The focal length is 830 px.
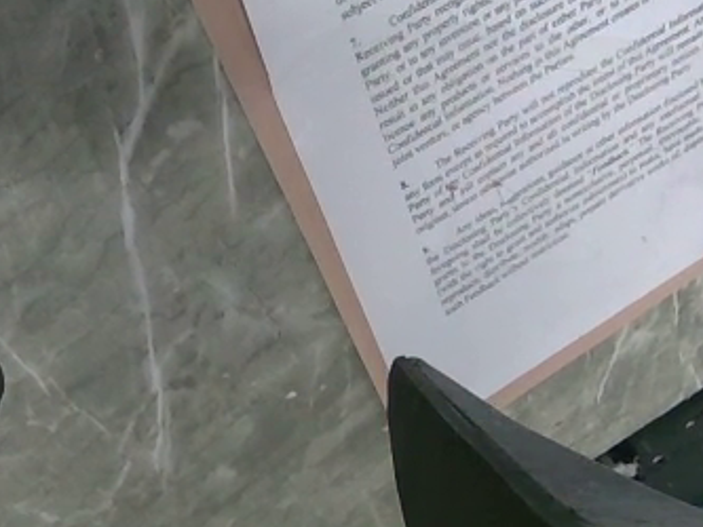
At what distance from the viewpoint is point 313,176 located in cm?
23.9

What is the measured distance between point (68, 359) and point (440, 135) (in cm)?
12.8

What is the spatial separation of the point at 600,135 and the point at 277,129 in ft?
0.381

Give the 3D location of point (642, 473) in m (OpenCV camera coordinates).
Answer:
(0.126, 0.092, 0.382)

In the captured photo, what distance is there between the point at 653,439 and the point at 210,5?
274 mm

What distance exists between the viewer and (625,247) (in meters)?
0.314

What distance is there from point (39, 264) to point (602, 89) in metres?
0.183

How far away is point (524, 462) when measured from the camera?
0.098m

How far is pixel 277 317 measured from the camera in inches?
9.99

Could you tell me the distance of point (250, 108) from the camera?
22.1cm

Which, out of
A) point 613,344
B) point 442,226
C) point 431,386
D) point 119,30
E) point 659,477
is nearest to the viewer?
point 431,386

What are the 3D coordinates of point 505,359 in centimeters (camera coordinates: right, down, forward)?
(5.5, 3.5, 30.9)

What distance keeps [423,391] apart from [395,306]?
146mm

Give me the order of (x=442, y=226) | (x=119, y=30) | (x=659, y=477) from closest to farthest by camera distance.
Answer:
(x=119, y=30) < (x=442, y=226) < (x=659, y=477)

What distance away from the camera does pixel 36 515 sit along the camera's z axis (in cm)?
24.1

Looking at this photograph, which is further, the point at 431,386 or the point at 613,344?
the point at 613,344

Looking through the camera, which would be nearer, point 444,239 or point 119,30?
point 119,30

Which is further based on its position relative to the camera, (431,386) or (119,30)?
(119,30)

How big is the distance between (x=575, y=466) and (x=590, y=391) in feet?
0.831

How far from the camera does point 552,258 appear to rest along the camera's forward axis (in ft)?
0.981

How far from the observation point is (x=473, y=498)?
0.338 ft

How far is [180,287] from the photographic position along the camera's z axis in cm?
23.3

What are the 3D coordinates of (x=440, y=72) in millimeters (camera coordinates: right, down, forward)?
(25, -55, 245)
